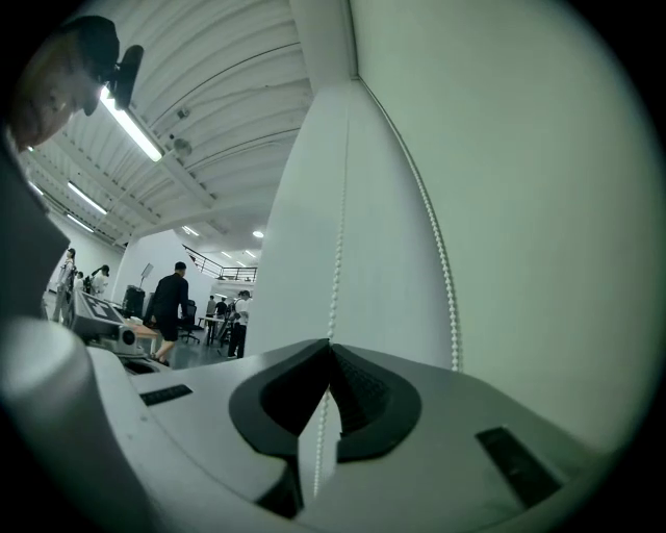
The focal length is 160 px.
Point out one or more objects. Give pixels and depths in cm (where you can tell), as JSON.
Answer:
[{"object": "white pillar", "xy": [303, 209], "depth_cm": 22.6}, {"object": "roller blind", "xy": [520, 209]}, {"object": "white bead chain", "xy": [335, 282]}]

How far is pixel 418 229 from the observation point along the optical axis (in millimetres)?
169

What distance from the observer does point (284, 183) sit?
25.5cm

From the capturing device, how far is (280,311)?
0.178 metres

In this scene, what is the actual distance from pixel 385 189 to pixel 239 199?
6.965ft

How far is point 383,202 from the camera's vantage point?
19.6 centimetres

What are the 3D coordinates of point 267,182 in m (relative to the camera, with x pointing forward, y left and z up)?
(1.636, 0.719, 0.965)

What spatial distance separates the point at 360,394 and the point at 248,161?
192.9 centimetres

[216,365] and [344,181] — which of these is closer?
[216,365]

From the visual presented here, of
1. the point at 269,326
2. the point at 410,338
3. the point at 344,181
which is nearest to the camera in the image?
the point at 410,338

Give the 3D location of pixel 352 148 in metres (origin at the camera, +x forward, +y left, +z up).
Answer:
(0.260, -0.043, 0.226)

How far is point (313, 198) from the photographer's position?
0.755ft

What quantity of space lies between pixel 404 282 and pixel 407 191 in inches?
5.12

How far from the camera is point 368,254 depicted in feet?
0.570

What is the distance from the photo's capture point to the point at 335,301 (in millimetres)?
162

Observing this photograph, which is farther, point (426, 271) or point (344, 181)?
point (344, 181)

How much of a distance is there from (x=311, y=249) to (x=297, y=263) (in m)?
0.026

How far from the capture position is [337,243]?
0.191m
